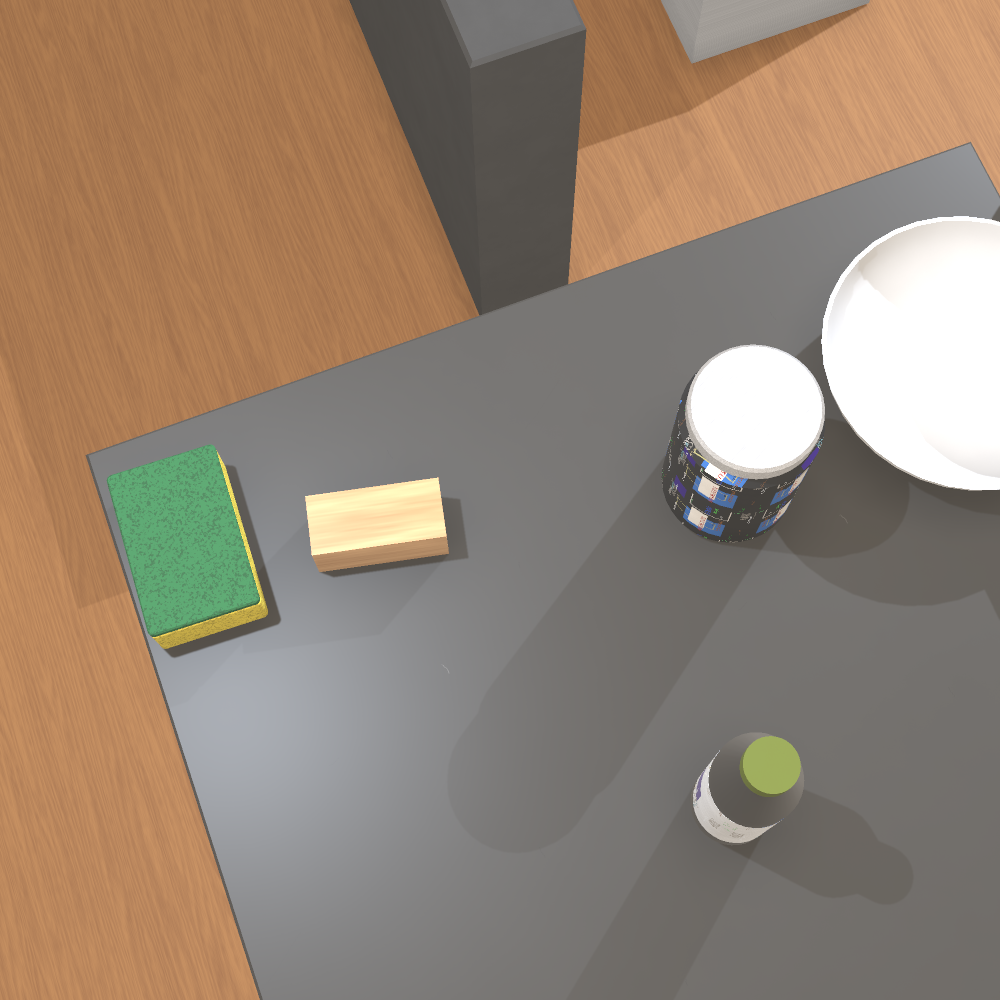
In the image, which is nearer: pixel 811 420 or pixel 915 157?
pixel 811 420

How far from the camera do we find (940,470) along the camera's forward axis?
1025 mm

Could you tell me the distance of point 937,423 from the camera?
1050mm

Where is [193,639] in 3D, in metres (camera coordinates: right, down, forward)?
(-0.195, 0.089, 1.011)

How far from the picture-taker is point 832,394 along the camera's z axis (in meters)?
1.020

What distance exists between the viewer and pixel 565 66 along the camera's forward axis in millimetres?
1504

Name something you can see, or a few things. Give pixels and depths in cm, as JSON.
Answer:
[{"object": "block", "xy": [376, 525], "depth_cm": 99.5}, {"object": "bottle", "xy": [747, 788], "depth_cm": 84.2}]

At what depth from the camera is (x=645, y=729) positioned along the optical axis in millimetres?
994

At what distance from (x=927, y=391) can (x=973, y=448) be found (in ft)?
0.160

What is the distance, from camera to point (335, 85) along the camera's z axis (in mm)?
2093

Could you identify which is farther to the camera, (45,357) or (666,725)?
(45,357)

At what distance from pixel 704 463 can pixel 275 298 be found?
3.853 ft

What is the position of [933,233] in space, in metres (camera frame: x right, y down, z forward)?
(0.288, -0.177, 1.056)

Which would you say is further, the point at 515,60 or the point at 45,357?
the point at 45,357

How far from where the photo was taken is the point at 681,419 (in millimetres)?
931

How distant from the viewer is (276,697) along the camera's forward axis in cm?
100.3

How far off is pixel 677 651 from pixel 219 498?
305 millimetres

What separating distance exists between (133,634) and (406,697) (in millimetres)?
945
